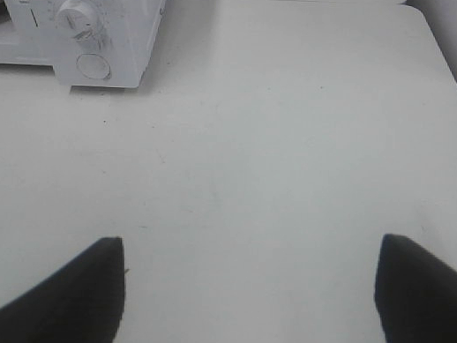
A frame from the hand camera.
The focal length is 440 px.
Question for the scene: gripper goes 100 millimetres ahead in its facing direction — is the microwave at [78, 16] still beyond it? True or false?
True.
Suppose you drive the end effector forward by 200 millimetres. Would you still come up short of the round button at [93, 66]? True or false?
True.
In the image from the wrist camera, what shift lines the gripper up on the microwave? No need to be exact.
You point straight at the microwave after moving 162 millimetres to the left and 42 millimetres up.
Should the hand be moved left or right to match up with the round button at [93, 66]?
To line up with the round button at [93, 66], the gripper must shift left.
